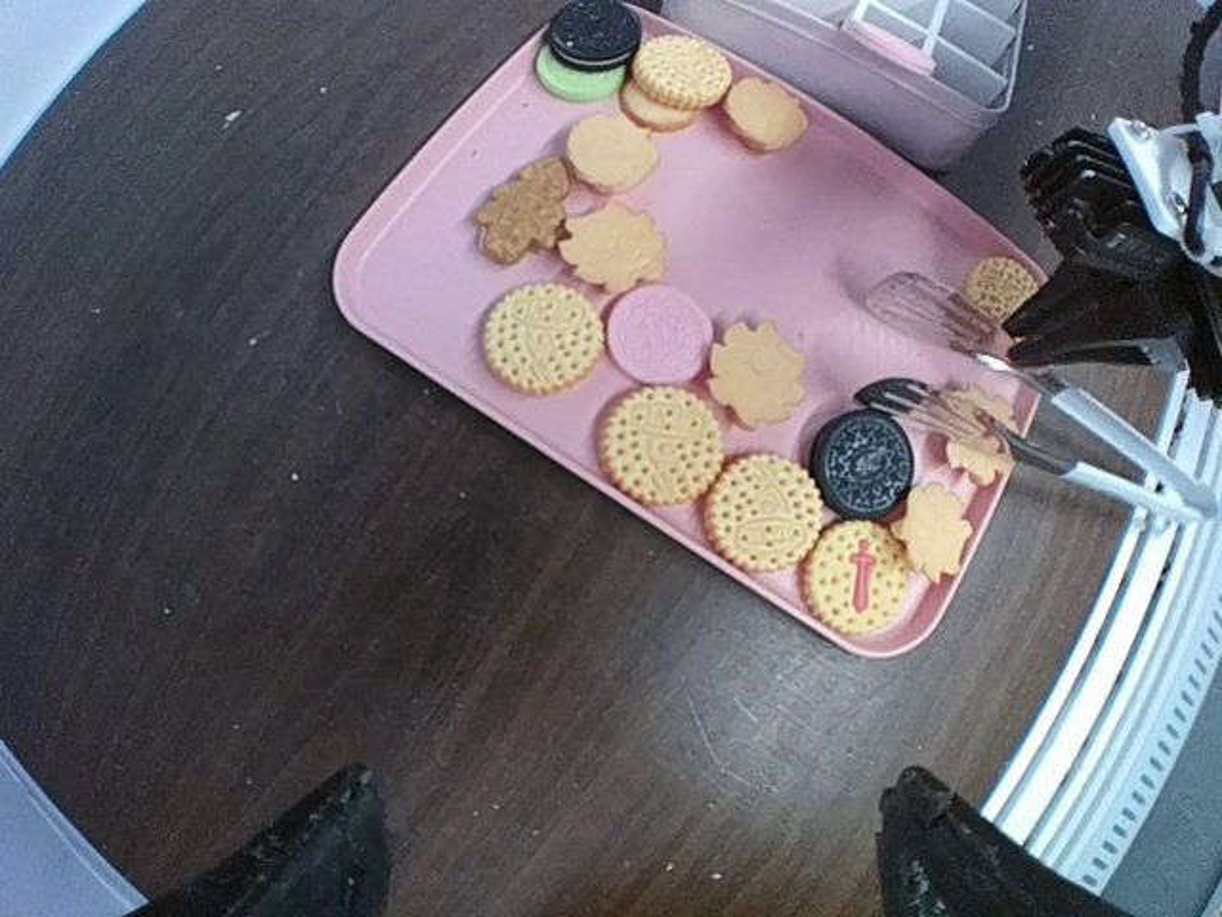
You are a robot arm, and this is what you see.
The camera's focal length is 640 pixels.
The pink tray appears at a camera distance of 28 cm.
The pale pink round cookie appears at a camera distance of 26 cm.
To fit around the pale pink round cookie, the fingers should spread 4 cm.
